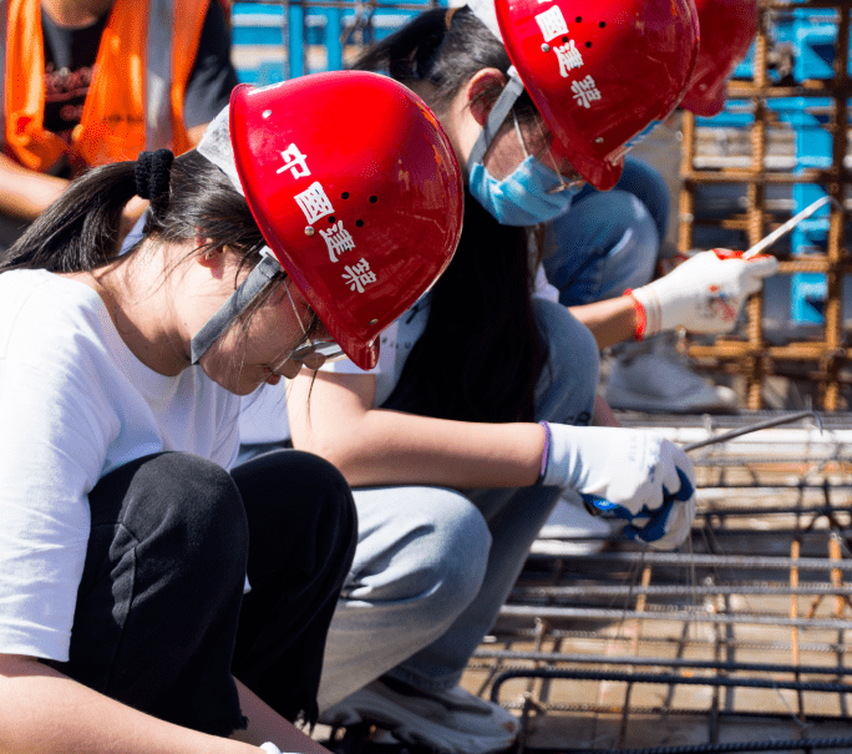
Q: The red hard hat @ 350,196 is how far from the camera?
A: The distance between the lens and the red hard hat @ 350,196 is 132.0 cm.
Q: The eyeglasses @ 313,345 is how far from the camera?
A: The distance between the lens and the eyeglasses @ 313,345 is 139.6 cm.
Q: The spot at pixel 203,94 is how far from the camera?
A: The distance between the lens and the spot at pixel 203,94 is 206.7 cm.
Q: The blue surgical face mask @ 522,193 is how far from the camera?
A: The distance between the lens and the blue surgical face mask @ 522,193 is 177.1 cm.
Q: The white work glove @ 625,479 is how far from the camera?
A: The distance between the lens and the white work glove @ 625,479 is 164.5 cm.
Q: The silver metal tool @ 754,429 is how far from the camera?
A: The distance between the lens and the silver metal tool @ 754,429 is 190.3 cm.
